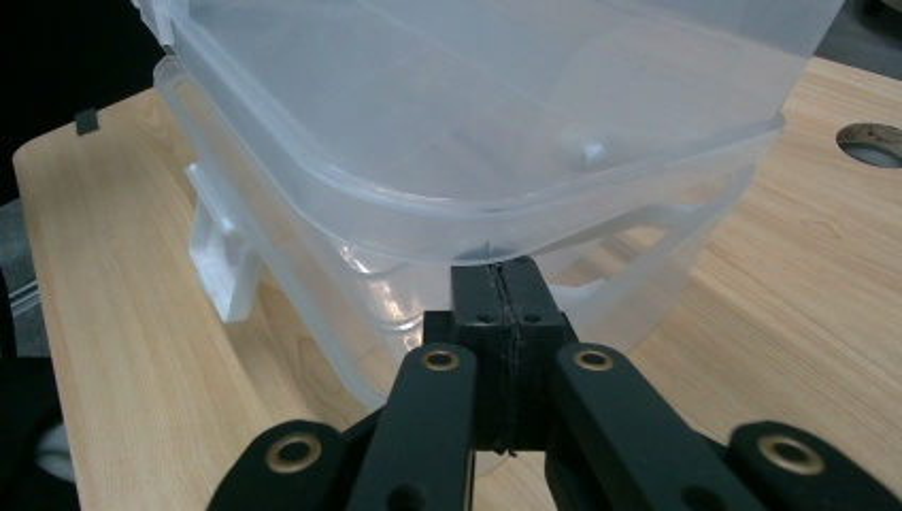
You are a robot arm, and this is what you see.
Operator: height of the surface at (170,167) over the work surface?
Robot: 0.0 cm
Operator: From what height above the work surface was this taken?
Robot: 23.2 cm
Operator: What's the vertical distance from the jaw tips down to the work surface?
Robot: 14.0 cm
